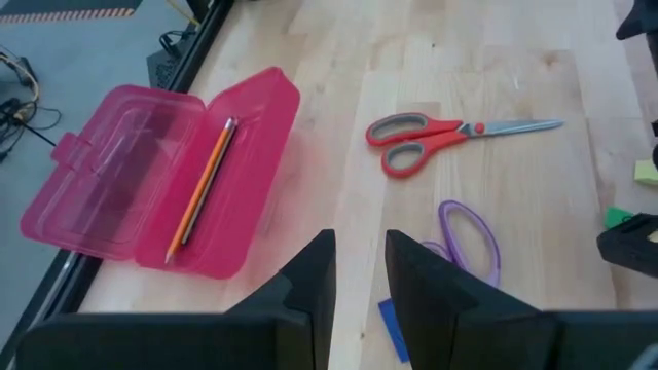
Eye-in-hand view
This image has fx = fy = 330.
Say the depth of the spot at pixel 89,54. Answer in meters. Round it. Roughly 2.12 meters.
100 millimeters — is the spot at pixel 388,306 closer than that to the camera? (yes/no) No.
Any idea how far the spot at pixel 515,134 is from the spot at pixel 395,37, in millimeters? Roughly 204 millimeters.
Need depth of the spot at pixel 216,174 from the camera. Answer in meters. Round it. Roughly 0.38 meters.
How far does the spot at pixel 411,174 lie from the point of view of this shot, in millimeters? Roughly 337 millimeters.
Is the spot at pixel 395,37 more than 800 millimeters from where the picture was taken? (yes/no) No.
